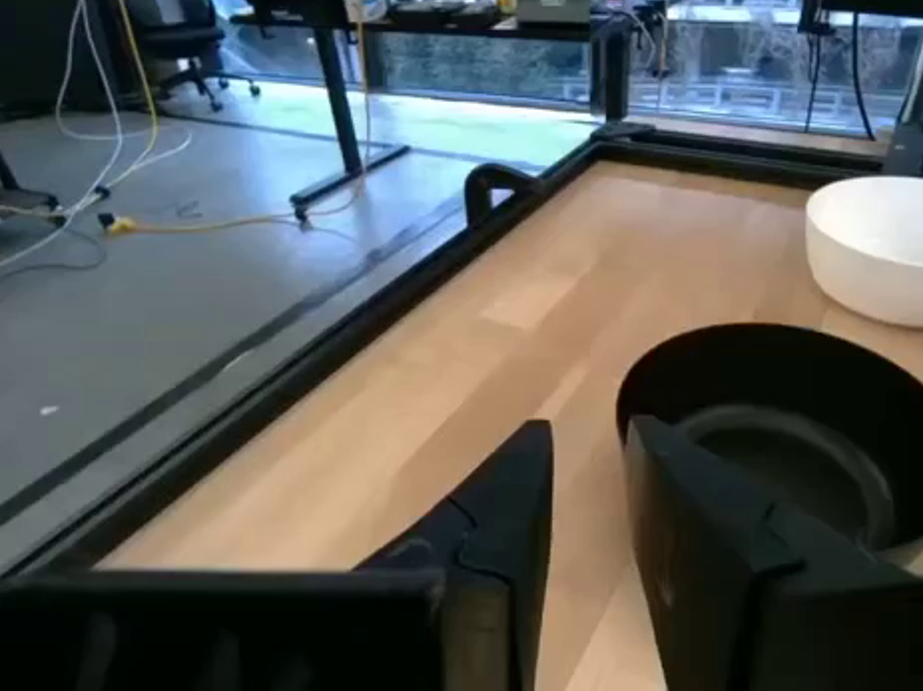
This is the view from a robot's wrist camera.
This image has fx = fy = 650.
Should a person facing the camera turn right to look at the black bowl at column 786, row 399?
no
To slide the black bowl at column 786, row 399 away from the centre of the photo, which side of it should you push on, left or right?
left
